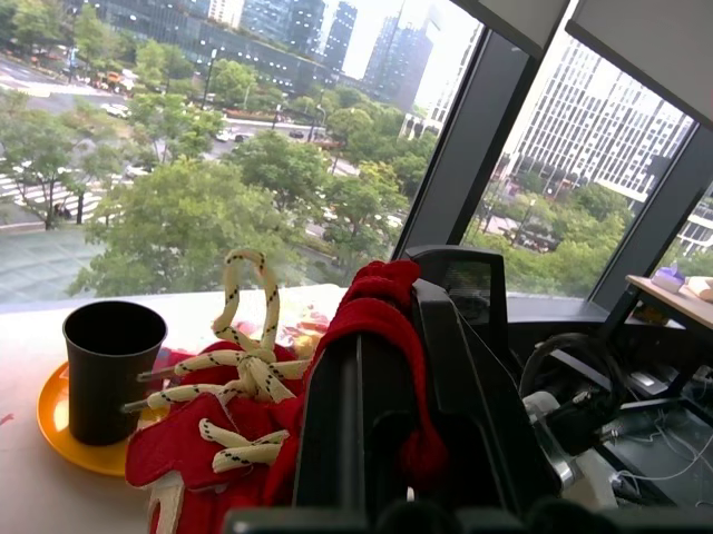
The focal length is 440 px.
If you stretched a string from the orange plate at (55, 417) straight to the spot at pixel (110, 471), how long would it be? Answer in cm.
approximately 8.0 centimetres

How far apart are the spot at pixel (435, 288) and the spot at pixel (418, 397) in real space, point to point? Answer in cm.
approximately 3.0 centimetres

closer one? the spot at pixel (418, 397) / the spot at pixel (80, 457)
the spot at pixel (418, 397)

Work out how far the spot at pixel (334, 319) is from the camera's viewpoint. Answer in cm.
approximately 7.9 centimetres

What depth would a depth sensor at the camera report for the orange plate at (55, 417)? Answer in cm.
approximately 41.8 centimetres

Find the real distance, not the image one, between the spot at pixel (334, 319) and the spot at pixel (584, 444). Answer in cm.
approximately 28.9 centimetres

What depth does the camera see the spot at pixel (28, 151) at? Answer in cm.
approximately 67.4 centimetres

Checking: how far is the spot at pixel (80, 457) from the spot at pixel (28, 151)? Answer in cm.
approximately 51.9 centimetres

